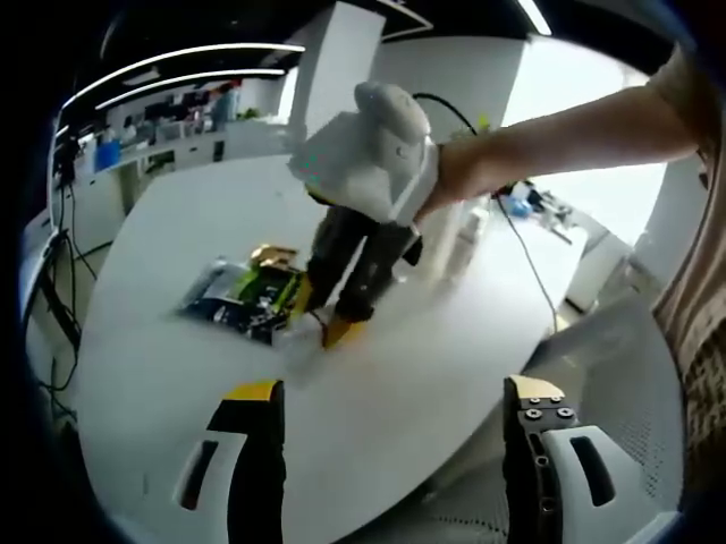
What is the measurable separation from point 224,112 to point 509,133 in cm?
410.9

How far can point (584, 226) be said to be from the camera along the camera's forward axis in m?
1.592

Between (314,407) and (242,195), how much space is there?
0.533 meters

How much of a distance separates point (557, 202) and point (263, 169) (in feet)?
5.396

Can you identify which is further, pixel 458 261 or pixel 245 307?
pixel 458 261

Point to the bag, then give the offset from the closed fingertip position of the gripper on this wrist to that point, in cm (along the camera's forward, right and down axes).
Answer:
(244,295), offset (12.6, -16.5, -3.1)

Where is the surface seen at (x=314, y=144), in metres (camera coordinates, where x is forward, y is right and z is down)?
(0.110, -0.038, -0.071)

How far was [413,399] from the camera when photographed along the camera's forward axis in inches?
7.94

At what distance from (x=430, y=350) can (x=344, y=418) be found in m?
0.121

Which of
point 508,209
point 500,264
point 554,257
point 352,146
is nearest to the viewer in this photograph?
point 352,146

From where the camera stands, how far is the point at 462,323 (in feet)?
0.978

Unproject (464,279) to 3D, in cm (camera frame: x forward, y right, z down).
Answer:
(38.4, 13.1, 0.1)

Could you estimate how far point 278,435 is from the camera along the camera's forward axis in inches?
2.91

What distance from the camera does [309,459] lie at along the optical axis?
0.454ft

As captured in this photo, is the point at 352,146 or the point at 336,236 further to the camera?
the point at 336,236

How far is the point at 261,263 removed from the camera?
0.305m

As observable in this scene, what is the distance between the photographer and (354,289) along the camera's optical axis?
17.8cm

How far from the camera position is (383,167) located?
0.110 m
